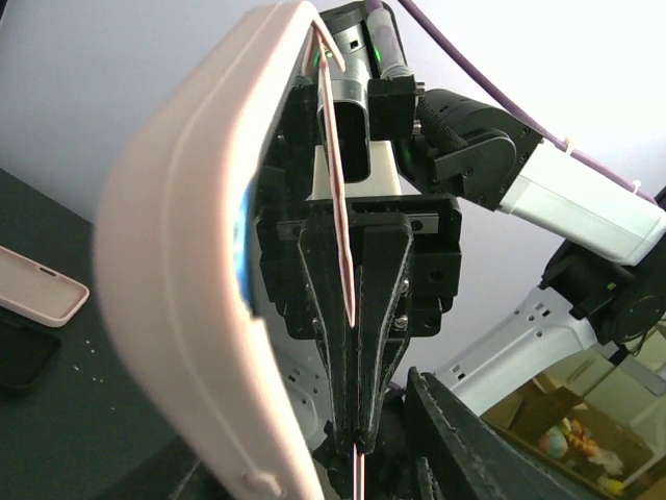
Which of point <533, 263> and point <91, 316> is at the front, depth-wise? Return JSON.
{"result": "point <91, 316>"}
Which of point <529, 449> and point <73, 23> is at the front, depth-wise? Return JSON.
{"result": "point <73, 23>"}
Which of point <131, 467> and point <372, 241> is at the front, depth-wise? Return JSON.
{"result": "point <372, 241>"}
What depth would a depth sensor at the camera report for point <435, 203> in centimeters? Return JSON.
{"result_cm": 18.1}
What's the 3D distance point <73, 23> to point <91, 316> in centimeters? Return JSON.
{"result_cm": 44.7}
